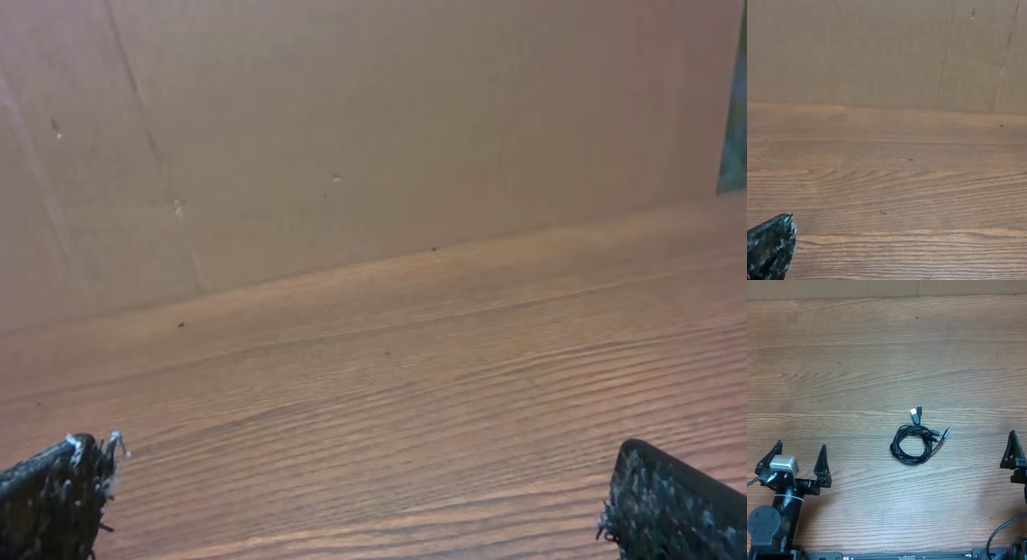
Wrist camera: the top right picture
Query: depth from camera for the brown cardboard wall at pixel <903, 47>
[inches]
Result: Close to 22.0 in.
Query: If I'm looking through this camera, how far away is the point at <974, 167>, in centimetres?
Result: Looks like 41.9 cm.
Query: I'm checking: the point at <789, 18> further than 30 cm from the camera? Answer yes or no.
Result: Yes
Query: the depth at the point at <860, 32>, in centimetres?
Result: About 54.4 cm.
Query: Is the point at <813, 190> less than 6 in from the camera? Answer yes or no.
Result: No
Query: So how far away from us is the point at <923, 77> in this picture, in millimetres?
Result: Roughly 593 mm from the viewpoint.
